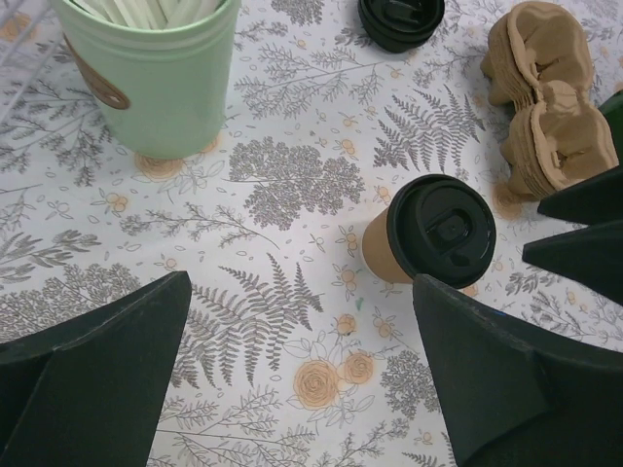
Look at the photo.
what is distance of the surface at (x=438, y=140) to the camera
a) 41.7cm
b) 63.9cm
a) 41.7cm
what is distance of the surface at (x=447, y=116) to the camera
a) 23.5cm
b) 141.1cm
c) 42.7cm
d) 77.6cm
c) 42.7cm
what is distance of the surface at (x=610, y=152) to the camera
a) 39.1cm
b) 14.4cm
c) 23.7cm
a) 39.1cm
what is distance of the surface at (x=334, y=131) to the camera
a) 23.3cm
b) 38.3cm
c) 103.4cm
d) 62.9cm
b) 38.3cm
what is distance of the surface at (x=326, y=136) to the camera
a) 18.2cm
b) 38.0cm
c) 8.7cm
b) 38.0cm
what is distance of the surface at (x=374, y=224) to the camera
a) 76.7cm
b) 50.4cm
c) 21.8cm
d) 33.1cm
d) 33.1cm
